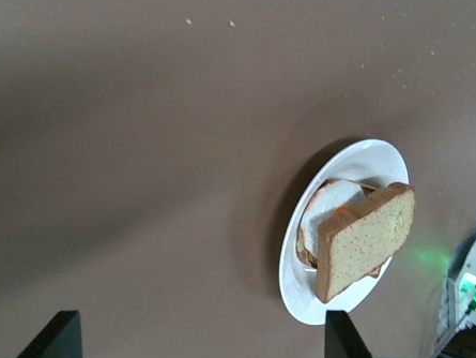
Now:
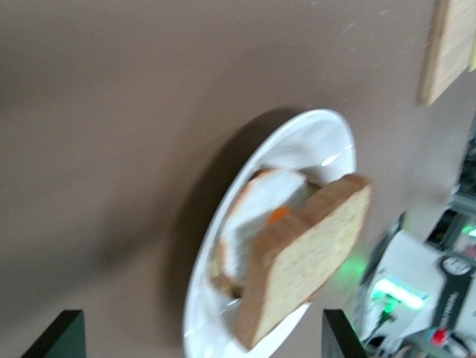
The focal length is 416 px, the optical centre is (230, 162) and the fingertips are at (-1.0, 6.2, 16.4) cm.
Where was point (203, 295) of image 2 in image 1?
[293, 263]
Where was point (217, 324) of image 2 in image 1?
[304, 283]
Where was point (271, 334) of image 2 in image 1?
[342, 294]
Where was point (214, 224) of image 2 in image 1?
[295, 216]
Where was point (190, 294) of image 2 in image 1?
[282, 261]
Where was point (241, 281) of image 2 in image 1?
[316, 254]
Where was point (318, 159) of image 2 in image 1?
[376, 171]
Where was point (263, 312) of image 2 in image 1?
[332, 275]
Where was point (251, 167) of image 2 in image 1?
[319, 180]
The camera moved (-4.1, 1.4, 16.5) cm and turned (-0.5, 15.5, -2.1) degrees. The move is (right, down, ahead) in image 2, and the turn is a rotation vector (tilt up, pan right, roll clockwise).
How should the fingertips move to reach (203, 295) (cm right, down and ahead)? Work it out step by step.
Same point in image 1: (293, 263)
Lens distortion: small
With the camera's turn undone = (293, 263) rotated by (0.5, -15.5, 2.1) degrees = (176, 259)
Shift in y = 259 - 295 = -36 px
Pixels from centre = 259 - 162 = 97 px
Depth = (focal length × move down - pixels from centre × move ahead) / shift = (416 × 1.4 - 97 × 16.5) / (-36) = (582.4 - 1600.5) / (-36) = -1018.1 / (-36) = 28.3 cm
Right of the camera = (x - centre x) × depth / focal length = (203 - 230) × 28.3 / 416 = -1.8 cm
Down from the camera = (y - centre y) × depth / focal length = (295 - 162) × 28.3 / 416 = 9.0 cm
From the fingertips = (right, down, depth) - fingertips = (-1.8, 9.0, 28.3) - (-1.0, 6.2, 16.4) = (-0.8, 2.8, 11.9) cm
Between the fingers? no
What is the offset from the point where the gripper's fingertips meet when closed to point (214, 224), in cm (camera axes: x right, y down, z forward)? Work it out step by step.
Same point in image 1: (295, 216)
Lens distortion: small
With the camera's turn undone = (295, 216) rotated by (0.5, -15.5, 2.1) degrees = (180, 212)
Shift in x = 180 - 214 = -34 px
Pixels from centre = 180 - 230 = -50 px
Depth = (focal length × move right - pixels from centre × move ahead) / shift = (416 × (-4.1) - (-50) × 16.5) / (-34) = (-1705.6 - (-825)) / (-34) = -880.6 / (-34) = 25.9 cm
Right of the camera = (x - centre x) × depth / focal length = (214 - 230) × 25.9 / 416 = -1.0 cm
Down from the camera = (y - centre y) × depth / focal length = (224 - 162) × 25.9 / 416 = 3.9 cm
From the fingertips = (right, down, depth) - fingertips = (-1.0, 3.9, 25.9) - (-1.0, 6.2, 16.4) = (0.0, -2.3, 9.5) cm
Between the fingers? no
